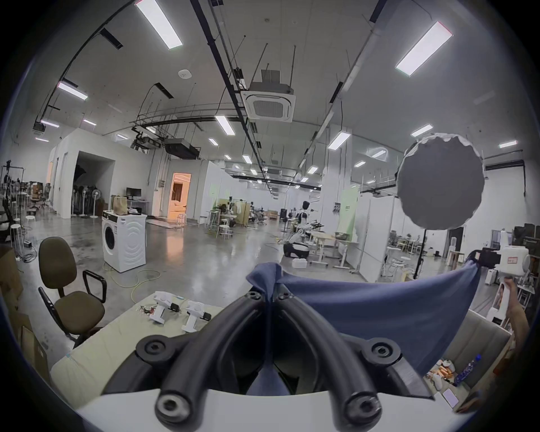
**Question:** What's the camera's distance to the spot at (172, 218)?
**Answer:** about 6.70 m

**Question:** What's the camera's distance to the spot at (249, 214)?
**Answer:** about 7.22 m

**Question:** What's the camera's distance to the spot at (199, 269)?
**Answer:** about 2.55 m

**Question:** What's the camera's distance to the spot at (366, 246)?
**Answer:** about 3.11 m

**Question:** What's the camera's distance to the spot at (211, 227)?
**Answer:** about 6.21 m

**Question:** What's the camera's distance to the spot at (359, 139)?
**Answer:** about 5.82 m

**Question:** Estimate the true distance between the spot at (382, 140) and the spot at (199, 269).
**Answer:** about 7.89 m

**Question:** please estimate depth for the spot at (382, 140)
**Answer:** about 5.24 m

